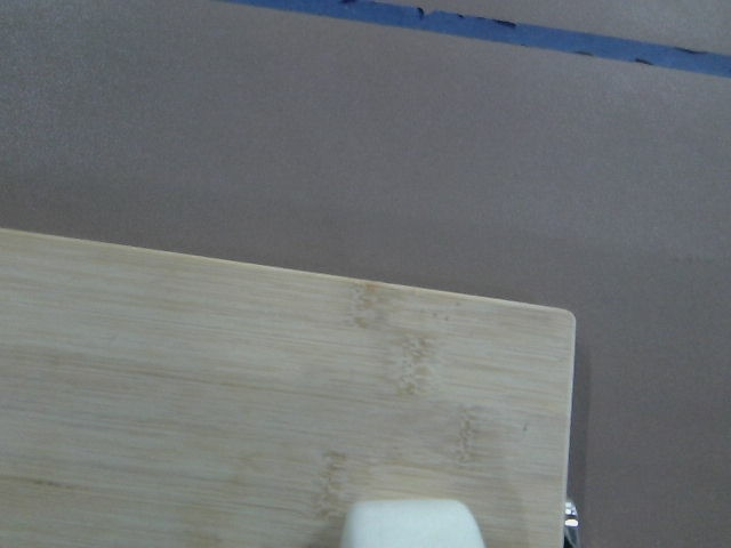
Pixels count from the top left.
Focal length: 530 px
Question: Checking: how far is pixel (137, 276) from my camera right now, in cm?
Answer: 16.7 centimeters.

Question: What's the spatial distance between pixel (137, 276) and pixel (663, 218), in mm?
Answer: 187 millimeters.

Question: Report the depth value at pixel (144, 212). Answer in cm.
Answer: 18.7 centimeters.

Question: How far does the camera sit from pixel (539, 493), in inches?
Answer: 6.3 inches.

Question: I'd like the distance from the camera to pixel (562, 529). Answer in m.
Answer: 0.160 meters.

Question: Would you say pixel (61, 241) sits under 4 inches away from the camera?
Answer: Nope.

